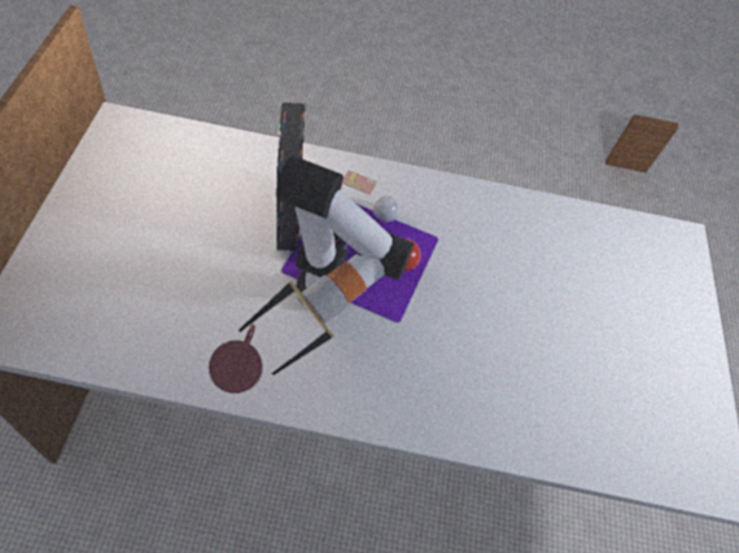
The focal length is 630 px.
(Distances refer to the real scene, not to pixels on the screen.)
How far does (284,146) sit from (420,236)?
449mm

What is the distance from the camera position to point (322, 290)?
1.12 metres

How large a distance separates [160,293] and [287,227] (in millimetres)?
327

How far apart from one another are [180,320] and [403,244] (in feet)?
1.84

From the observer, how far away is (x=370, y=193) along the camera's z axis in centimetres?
165.7

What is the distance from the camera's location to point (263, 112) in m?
2.83

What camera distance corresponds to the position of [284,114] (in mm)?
1376

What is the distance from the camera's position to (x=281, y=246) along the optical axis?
59.36 inches

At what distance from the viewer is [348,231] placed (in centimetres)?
108.1

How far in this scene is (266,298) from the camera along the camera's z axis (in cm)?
144.7

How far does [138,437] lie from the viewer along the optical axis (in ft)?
6.47

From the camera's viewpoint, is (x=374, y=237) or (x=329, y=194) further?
(x=374, y=237)

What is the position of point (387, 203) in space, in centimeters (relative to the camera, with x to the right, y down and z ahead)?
(4.3, -18.0, 155.8)

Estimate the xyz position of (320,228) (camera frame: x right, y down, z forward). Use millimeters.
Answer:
(-88, -87, 1128)

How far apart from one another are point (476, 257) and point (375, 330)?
344mm

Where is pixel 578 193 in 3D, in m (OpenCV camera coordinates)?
(0.920, -0.365, 2.783)

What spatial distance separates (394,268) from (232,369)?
1.115ft

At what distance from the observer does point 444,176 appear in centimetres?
172.3

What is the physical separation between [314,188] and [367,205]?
2.142 ft
